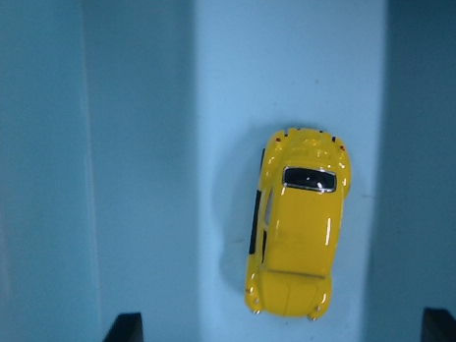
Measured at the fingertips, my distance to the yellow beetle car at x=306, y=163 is eight centimetres.
